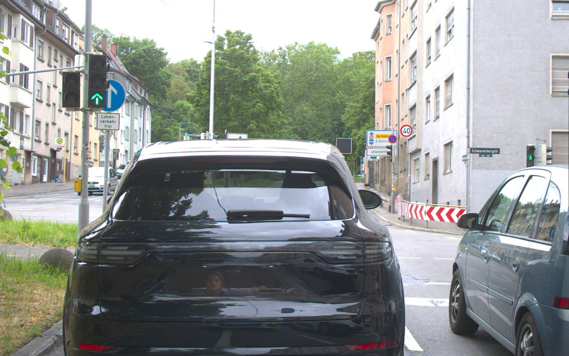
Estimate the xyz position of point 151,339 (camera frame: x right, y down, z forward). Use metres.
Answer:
(-0.67, 0.84, 5.21)

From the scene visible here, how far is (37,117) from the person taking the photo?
2842 inches

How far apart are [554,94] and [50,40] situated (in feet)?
157

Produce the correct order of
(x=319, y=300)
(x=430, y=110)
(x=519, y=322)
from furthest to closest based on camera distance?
(x=430, y=110) → (x=519, y=322) → (x=319, y=300)

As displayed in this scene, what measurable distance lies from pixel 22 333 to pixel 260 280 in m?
3.68

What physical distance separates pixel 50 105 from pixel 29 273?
6574 centimetres

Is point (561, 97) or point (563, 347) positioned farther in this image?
point (561, 97)

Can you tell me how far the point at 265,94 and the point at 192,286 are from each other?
59.3 m

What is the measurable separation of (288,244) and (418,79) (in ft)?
163

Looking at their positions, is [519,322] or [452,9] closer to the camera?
[519,322]

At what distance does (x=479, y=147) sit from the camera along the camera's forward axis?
3629 centimetres

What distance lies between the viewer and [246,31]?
2491 inches

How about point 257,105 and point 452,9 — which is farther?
point 257,105

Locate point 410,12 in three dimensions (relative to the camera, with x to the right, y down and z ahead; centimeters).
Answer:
(760, -956, 6033)

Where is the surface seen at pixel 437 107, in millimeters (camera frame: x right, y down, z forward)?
(7456, -3209, 48901)

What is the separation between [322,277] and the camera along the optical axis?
5.27 meters

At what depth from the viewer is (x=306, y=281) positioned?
17.1ft

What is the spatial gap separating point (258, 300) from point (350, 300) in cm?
48

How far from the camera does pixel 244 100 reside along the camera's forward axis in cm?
6091

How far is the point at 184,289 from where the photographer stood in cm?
490

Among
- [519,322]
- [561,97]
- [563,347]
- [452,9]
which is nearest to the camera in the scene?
[563,347]

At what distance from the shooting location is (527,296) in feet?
22.1

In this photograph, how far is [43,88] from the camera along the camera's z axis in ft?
239
